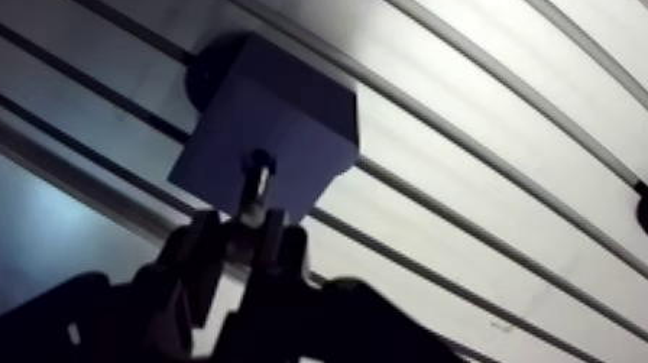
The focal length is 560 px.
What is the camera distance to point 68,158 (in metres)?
0.37

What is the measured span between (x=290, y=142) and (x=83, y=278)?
0.16 m

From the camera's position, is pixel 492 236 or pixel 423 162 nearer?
pixel 423 162

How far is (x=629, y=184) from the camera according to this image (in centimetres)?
36.7

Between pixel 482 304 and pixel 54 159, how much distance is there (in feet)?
1.14

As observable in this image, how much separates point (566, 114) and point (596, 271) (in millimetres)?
141

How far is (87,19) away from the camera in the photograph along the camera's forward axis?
317 mm

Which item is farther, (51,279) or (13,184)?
(51,279)

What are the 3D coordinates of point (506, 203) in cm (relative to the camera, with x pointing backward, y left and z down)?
(-37.2, -12.7, 1.5)

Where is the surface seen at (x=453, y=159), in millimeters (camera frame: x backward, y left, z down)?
(-357, -85, -14)

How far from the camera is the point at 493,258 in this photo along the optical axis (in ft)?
1.30

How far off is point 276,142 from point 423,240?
15.9cm

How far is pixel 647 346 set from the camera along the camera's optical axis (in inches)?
17.55

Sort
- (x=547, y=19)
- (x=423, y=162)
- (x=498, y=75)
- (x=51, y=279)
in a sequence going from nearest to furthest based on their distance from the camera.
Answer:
1. (x=547, y=19)
2. (x=498, y=75)
3. (x=423, y=162)
4. (x=51, y=279)

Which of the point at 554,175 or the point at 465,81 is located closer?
the point at 465,81

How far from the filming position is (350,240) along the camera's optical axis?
394 millimetres

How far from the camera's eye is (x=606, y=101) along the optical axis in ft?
1.08

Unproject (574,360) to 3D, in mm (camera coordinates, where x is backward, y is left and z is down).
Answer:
(-454, -230, 166)

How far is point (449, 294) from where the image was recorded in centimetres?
41.6

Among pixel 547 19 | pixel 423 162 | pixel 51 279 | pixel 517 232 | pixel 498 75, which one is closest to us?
pixel 547 19

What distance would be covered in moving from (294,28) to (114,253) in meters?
0.21

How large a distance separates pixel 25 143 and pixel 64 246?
0.09 meters

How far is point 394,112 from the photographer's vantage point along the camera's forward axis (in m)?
0.34
